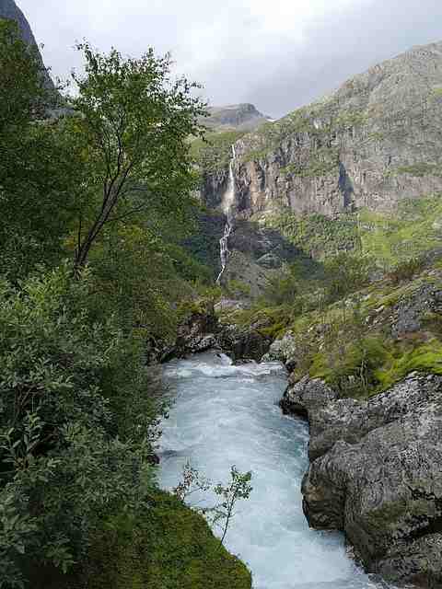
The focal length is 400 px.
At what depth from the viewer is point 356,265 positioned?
7038 centimetres

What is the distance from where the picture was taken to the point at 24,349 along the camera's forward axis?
5930 mm

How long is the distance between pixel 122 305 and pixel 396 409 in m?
13.0

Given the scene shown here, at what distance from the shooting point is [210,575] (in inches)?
374

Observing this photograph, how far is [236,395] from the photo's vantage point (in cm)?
3316

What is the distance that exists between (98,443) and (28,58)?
567 inches

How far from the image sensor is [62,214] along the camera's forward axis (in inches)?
597

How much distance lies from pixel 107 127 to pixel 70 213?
4.45 metres

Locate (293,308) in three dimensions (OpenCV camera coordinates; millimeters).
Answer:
(12171, 2403, 67562)

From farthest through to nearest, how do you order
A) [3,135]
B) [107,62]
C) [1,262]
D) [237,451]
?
1. [237,451]
2. [107,62]
3. [3,135]
4. [1,262]

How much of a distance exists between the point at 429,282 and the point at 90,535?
96.8ft

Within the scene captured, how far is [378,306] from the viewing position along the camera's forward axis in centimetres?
3306

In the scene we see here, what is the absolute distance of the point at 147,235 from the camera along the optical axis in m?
19.0

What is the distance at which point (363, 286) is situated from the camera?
2269 inches

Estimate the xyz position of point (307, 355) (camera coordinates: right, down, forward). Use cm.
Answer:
(742, 528, 3459)

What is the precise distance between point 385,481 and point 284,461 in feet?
27.9

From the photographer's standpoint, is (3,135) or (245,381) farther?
(245,381)

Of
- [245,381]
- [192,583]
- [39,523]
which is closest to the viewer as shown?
[39,523]

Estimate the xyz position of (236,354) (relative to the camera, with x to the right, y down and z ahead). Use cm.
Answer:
(217, 861, 5728)

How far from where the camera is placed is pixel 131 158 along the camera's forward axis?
17.9 meters

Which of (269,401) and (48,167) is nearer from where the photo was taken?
(48,167)

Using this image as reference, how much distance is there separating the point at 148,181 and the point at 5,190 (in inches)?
280
